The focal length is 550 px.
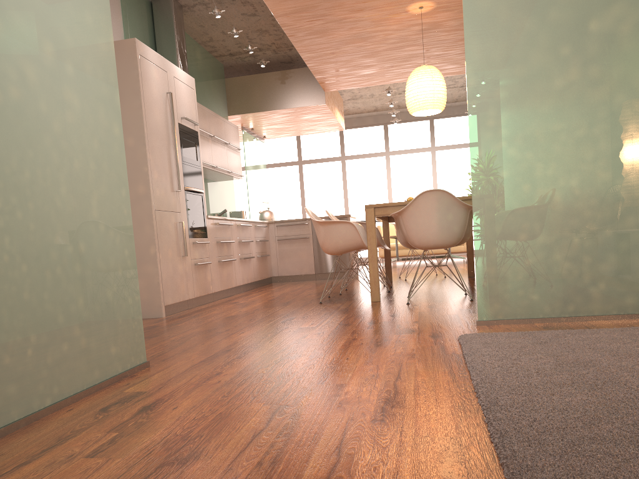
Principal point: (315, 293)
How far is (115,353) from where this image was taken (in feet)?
7.73

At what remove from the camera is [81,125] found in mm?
2205

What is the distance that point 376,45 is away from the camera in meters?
6.48

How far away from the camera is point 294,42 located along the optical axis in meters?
6.19

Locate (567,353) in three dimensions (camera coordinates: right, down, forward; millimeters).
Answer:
(992, 238, 2167)

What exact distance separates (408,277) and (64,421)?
5674 mm

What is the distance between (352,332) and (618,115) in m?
1.80

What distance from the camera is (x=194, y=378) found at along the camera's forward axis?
7.52 feet

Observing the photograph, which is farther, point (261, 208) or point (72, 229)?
point (261, 208)

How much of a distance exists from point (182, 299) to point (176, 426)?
3.45m

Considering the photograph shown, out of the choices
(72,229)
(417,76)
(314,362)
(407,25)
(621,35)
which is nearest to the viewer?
(72,229)

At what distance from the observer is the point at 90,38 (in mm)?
2301

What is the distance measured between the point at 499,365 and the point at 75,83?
1973 mm

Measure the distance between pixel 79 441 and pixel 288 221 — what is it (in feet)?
21.2

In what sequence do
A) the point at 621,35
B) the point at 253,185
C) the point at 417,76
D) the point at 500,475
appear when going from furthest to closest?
the point at 253,185, the point at 417,76, the point at 621,35, the point at 500,475

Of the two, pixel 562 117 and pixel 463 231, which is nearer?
pixel 562 117

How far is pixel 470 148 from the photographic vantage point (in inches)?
118

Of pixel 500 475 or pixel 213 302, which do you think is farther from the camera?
pixel 213 302

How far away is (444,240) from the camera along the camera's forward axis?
4226 mm

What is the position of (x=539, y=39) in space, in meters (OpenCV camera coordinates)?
(1.17, -1.32, 2.87)

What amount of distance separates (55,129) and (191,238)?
3249 mm

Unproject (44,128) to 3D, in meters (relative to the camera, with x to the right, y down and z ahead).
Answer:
(-0.98, -0.59, 1.99)

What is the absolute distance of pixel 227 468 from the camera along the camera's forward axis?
1.33 meters
